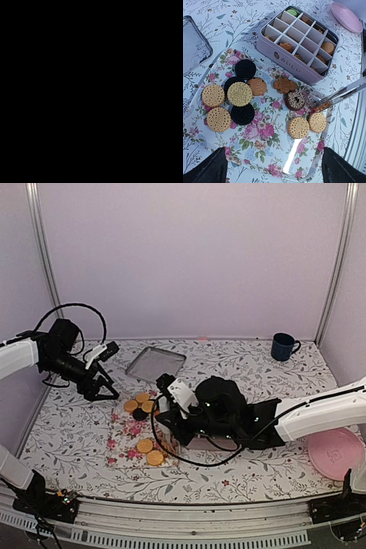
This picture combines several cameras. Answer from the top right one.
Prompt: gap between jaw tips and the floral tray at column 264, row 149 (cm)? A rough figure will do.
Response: About 16 cm.

